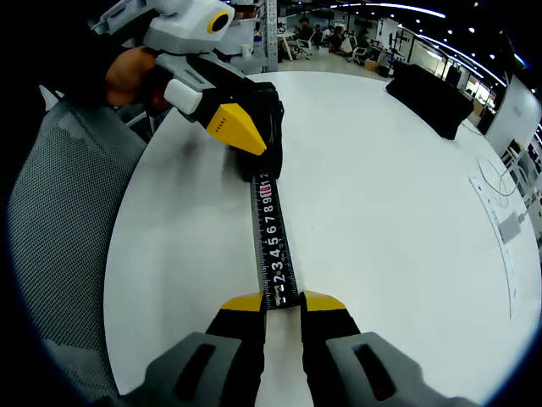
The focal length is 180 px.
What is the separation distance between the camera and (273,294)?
11.2cm

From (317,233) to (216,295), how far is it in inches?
3.85

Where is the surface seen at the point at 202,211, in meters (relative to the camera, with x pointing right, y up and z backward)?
(-0.074, -0.003, -0.165)

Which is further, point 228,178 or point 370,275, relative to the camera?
point 228,178

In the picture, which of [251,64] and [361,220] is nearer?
[361,220]

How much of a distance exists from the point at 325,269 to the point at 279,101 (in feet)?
0.479

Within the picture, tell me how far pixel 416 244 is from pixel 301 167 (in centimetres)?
14.7

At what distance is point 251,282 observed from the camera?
0.130 metres

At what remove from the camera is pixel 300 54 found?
10.147ft

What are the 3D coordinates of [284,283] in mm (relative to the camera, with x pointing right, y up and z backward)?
(4, -52, -116)

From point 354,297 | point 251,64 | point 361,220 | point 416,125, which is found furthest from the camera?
point 251,64

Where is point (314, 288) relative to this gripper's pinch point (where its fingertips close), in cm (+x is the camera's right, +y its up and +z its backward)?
(2.4, 0.1, 0.0)

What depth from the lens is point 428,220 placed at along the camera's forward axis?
15.1 centimetres

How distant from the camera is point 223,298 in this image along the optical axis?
12.3 cm

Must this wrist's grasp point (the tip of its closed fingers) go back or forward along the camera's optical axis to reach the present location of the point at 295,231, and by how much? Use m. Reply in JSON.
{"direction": "forward", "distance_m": 0.027}

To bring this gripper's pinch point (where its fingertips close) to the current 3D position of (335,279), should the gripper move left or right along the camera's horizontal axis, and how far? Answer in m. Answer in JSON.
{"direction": "right", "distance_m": 0.041}

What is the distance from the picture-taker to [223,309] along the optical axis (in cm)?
7.9

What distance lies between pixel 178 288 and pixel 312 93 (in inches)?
15.03

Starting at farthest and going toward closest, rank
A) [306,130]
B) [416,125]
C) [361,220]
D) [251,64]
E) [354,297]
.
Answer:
[251,64], [416,125], [306,130], [361,220], [354,297]

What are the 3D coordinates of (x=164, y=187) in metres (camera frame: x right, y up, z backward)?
(-0.137, 0.025, -0.186)

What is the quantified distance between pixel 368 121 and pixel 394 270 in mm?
240

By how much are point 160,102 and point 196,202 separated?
117 mm

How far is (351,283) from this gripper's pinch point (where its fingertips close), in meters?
0.054

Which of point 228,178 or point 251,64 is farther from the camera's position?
point 251,64

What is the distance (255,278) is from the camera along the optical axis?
132mm

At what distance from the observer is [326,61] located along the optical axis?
297.0 centimetres

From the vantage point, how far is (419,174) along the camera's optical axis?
0.187 m
